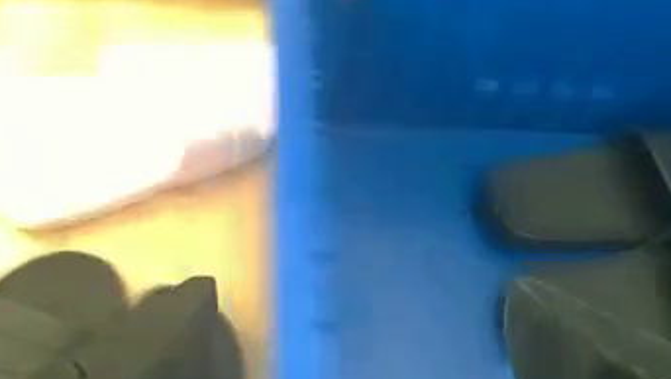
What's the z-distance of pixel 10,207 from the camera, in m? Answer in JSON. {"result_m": 0.452}
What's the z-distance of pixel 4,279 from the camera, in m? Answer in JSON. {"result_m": 0.418}
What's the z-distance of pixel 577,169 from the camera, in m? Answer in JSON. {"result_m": 0.501}
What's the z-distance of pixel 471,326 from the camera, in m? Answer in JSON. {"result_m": 0.462}
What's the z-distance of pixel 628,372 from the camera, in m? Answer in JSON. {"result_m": 0.072}
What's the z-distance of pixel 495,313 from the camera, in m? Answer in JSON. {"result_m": 0.470}
